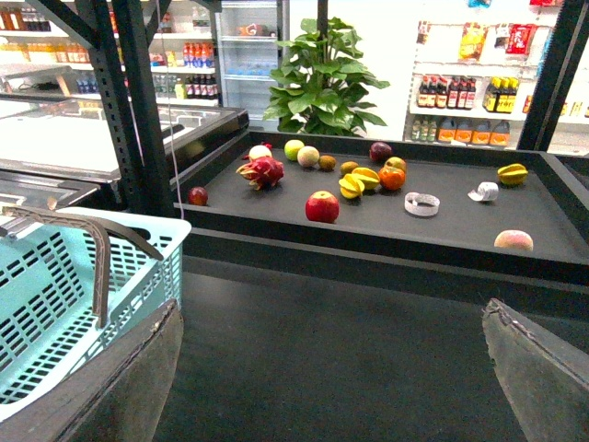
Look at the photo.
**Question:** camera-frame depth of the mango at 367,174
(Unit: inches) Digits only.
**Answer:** 47

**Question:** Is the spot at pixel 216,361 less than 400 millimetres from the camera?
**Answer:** No.

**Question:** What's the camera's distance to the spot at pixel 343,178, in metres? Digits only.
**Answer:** 1.26

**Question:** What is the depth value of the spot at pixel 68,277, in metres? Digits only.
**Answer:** 0.67

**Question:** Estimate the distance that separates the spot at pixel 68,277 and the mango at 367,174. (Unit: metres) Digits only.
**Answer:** 0.87

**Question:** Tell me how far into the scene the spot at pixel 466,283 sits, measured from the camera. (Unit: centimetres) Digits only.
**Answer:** 72

